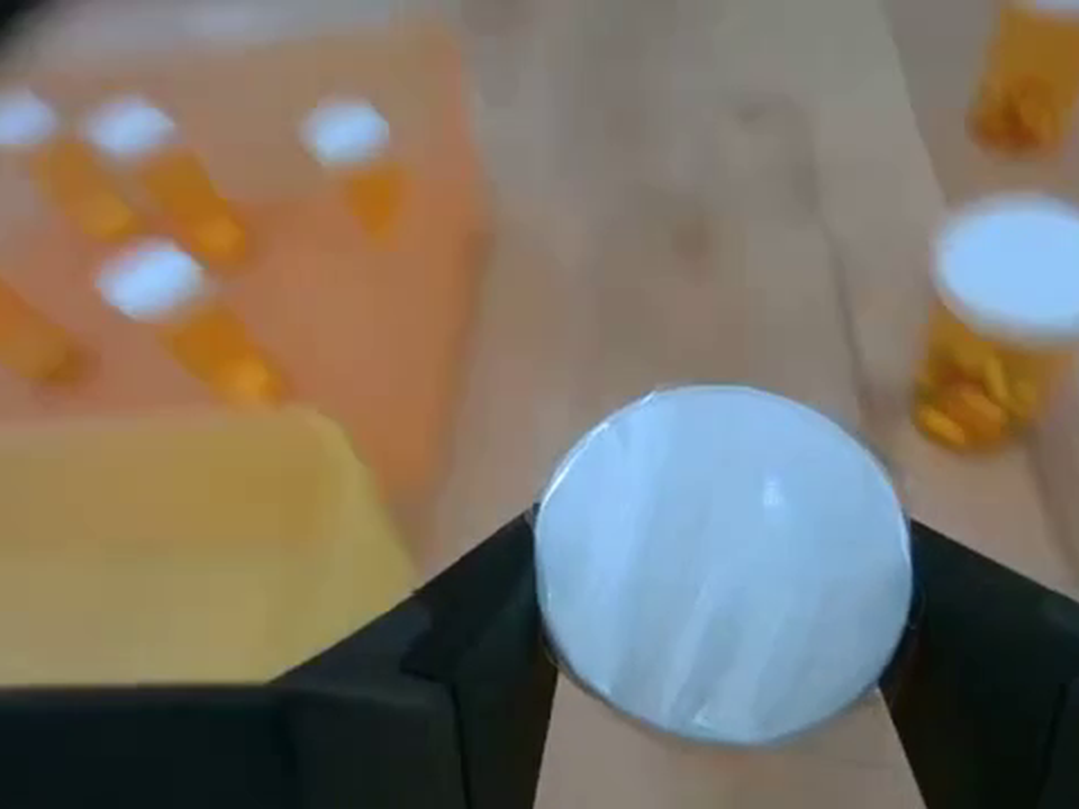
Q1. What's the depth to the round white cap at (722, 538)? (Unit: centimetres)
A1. 8.7 centimetres

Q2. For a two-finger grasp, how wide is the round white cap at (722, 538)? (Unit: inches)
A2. 1.7 inches

